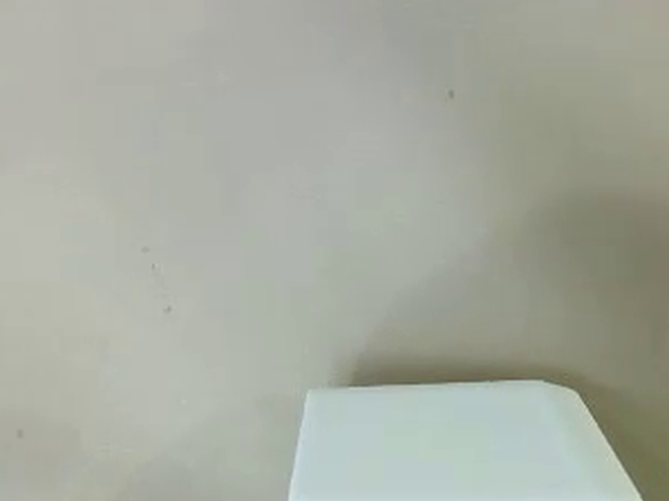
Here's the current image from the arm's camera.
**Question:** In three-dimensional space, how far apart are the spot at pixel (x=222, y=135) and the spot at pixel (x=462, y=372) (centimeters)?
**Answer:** 6 centimeters

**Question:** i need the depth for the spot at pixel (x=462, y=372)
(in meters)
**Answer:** 0.15 meters

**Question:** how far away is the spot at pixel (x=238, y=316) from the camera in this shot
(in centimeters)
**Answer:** 16 centimeters

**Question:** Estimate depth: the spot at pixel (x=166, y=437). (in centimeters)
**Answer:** 17 centimeters

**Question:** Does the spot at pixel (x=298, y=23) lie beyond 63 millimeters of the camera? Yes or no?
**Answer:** Yes

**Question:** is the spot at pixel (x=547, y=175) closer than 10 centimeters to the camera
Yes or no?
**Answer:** No

